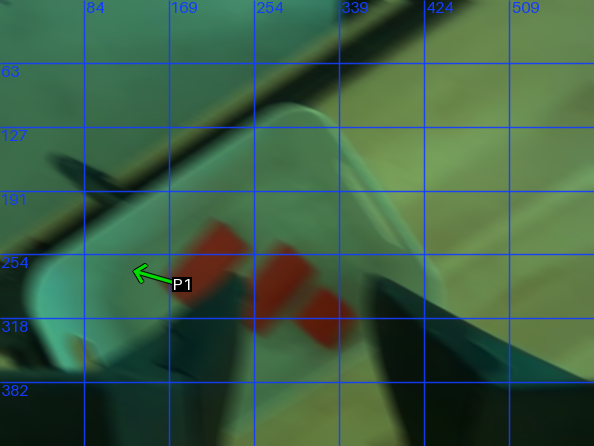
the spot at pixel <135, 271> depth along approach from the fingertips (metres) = 0.165
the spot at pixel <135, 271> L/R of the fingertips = left
